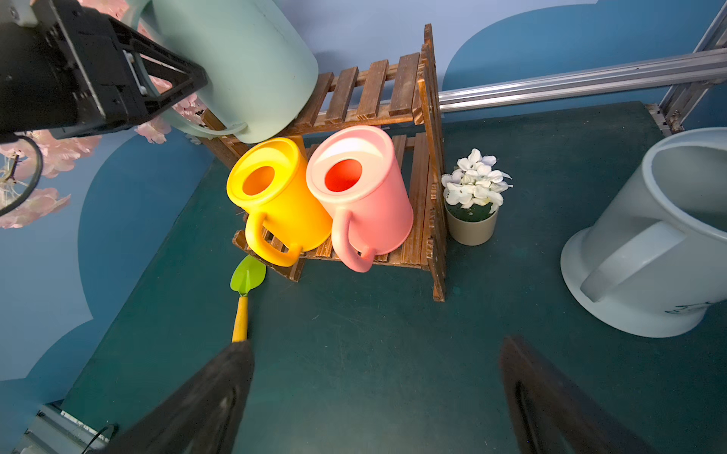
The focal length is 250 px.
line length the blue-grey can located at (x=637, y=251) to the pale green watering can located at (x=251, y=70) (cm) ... 37.7
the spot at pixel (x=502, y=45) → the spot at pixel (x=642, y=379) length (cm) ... 51.4
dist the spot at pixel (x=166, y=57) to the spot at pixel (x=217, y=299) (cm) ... 48.5
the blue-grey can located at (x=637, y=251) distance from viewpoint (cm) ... 20.2
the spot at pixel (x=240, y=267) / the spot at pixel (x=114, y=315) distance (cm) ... 37.3
